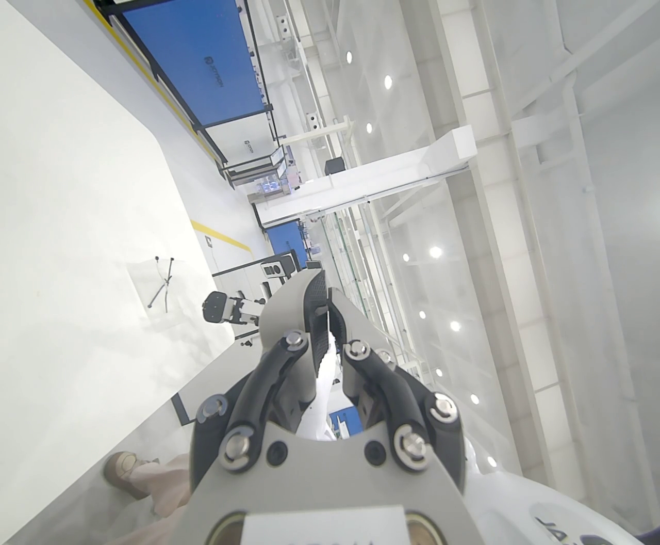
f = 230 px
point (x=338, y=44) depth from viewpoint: 13.6 feet
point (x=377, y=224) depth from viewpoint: 15.2 feet
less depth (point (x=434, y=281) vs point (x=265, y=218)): Point (x=265, y=218)
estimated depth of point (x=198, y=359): 1.5 feet
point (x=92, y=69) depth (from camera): 3.6 feet
